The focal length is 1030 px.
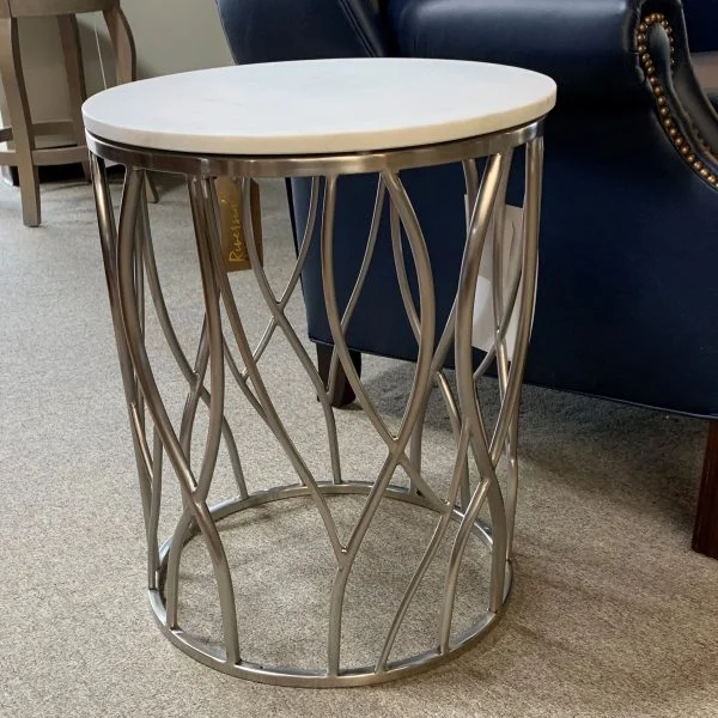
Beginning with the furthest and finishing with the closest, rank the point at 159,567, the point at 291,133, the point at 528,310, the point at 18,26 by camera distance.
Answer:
the point at 18,26 → the point at 159,567 → the point at 528,310 → the point at 291,133

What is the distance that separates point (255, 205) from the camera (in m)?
1.25

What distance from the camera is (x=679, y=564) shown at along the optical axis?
126 centimetres

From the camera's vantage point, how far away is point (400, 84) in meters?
1.01

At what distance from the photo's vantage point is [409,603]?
111 centimetres

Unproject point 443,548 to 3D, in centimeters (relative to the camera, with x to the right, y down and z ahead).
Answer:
(11, 24, 132)

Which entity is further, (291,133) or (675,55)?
(675,55)

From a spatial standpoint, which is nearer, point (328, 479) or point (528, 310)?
point (528, 310)

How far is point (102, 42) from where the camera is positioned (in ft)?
10.5

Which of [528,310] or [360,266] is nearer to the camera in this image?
[528,310]

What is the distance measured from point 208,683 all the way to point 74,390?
0.83 m

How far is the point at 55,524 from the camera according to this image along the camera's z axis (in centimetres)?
139

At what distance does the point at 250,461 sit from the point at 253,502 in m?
0.12

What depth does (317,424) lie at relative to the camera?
64.5 inches

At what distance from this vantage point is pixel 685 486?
4.67 ft

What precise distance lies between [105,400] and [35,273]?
0.79m

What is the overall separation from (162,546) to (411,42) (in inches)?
27.7

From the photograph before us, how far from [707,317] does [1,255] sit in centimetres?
189

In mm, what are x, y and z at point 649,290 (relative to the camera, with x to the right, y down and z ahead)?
(348, -82, 1229)

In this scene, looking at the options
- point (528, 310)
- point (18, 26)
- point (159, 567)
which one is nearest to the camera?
point (528, 310)

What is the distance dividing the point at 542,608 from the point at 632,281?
15.9 inches

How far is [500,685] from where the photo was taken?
3.53ft

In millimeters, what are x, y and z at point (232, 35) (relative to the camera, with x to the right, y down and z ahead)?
(-162, -415, 1315)
